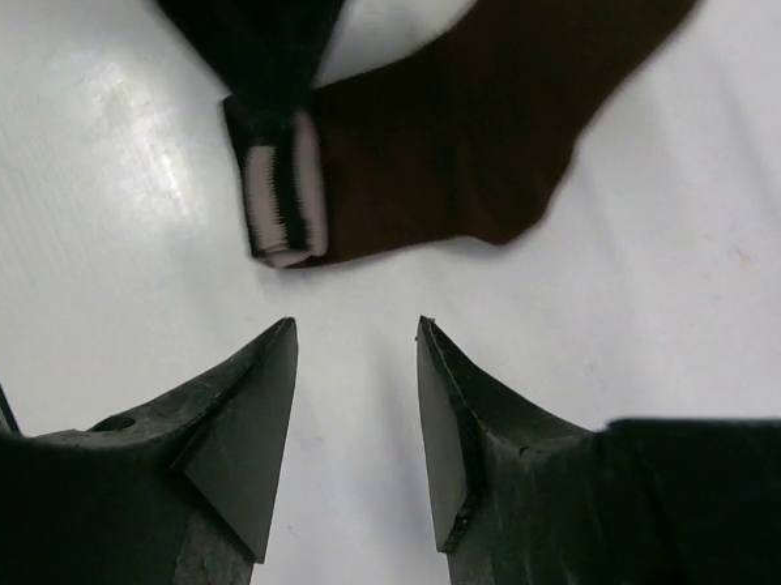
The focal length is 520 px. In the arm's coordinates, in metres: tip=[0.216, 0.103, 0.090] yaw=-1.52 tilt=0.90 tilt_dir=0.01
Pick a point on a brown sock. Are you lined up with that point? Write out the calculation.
Brown sock: at (448, 141)
Spot straight below the gripper: (354, 314)
Gap right in the picture ≈ 0.042 m
Gap up in the picture ≈ 0.079 m
Picture right, in the arm's axes = (cos(yaw), sin(yaw)) = (cos(-1.52), sin(-1.52)) = (0.051, -0.999)
Picture up, in the arm's axes = (-sin(yaw), cos(yaw)) = (0.999, 0.051)
Move = gap right * picture right + gap up * picture up = 0.042 * (0.051, -0.999) + 0.079 * (0.999, 0.051) = (0.081, -0.038) m
Goal = tip + move = (0.216, 0.103) + (0.081, -0.038) = (0.297, 0.065) m
Length of the move = sqrt(0.081^2 + (-0.038)^2) = 0.089 m
Lined up (within 0.02 m)? 0.089 >= 0.02, so no
